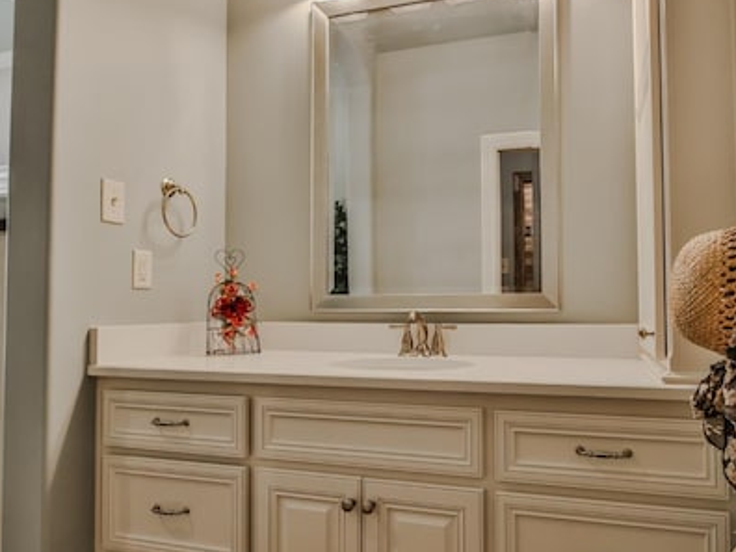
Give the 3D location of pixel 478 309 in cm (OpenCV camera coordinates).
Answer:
(35, 11, 190)

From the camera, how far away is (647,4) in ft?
4.09

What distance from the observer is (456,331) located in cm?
189

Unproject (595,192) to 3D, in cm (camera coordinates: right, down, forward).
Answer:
(68, -25, 176)

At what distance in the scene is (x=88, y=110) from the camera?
1741 mm

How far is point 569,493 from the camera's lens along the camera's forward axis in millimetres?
1173

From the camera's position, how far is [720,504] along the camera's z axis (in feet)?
3.47

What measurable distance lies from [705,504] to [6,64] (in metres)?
5.35

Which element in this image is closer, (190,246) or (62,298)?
(62,298)

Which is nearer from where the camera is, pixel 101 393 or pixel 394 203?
pixel 101 393

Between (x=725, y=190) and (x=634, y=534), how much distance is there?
680mm

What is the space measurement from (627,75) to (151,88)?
4.76ft

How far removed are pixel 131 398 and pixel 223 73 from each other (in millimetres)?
1264

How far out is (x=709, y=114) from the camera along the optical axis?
3.61 ft

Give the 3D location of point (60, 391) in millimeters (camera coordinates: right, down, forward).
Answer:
(-784, 297, 1646)

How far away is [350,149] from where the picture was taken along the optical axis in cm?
213

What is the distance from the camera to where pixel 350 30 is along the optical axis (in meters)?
2.15

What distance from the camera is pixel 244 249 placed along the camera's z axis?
228 cm

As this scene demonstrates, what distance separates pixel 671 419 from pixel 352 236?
126 cm

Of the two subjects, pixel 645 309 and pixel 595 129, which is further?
pixel 595 129

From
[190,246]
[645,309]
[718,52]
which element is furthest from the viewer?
[190,246]

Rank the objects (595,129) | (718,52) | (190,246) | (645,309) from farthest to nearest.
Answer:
(190,246)
(595,129)
(645,309)
(718,52)

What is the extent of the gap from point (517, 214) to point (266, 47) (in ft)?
3.73
